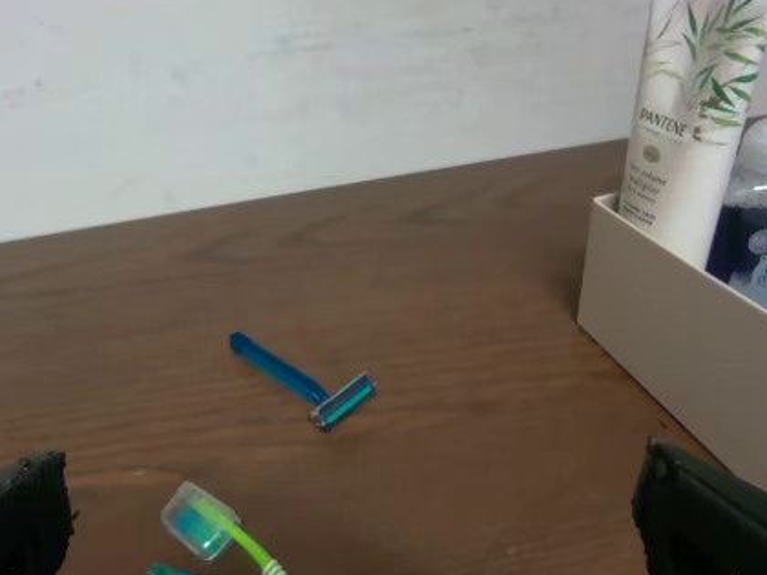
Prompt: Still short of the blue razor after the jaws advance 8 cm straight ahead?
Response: Yes.

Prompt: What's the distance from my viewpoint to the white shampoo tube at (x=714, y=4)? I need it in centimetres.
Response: Around 26 cm.

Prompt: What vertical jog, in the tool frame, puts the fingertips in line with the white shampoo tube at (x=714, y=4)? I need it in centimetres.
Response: Up 6 cm.

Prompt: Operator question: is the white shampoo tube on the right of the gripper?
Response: Yes.

